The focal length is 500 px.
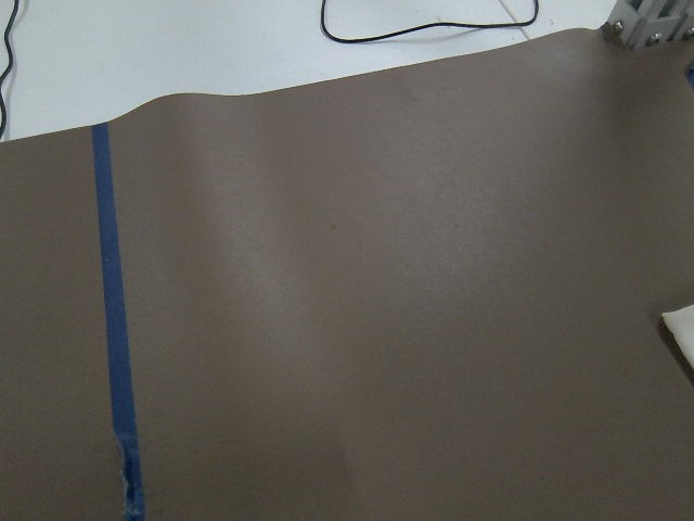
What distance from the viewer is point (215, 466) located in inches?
8.74

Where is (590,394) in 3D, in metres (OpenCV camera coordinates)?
(0.117, 0.063, 0.242)

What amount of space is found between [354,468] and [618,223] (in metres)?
0.204

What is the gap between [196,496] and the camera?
0.216 meters

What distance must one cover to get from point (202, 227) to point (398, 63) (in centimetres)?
32.9

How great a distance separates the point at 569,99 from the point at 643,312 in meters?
0.157

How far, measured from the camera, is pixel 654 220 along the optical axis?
29.4cm

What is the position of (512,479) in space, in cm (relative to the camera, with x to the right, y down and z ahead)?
(7.3, 9.5, 22.2)

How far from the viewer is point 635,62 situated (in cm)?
36.0

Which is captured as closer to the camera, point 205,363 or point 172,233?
point 205,363

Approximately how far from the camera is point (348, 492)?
0.218 m

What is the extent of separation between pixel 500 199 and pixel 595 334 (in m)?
0.093

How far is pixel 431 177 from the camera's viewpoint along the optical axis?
30.6 centimetres

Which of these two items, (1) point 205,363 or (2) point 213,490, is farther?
(1) point 205,363

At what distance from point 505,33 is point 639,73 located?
0.226 m

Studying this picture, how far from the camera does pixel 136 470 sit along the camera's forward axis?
0.220 meters

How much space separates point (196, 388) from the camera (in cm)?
23.9

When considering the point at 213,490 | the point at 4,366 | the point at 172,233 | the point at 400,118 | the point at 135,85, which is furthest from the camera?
the point at 135,85

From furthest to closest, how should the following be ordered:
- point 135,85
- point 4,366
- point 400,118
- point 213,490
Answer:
point 135,85
point 400,118
point 4,366
point 213,490

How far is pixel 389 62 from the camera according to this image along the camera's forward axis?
0.520 m

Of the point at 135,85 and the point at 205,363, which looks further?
the point at 135,85

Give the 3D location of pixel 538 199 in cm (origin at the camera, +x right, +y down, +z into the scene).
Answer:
(11.3, -3.8, 29.9)

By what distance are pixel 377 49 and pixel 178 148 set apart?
30.0 cm
